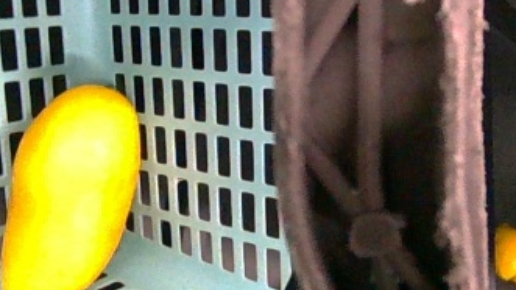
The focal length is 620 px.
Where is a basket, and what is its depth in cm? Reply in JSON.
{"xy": [175, 25], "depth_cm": 31.4}
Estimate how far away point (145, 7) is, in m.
0.324
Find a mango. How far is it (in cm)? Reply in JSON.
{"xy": [67, 197], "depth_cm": 29.8}
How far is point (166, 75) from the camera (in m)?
0.325
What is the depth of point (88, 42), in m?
0.349
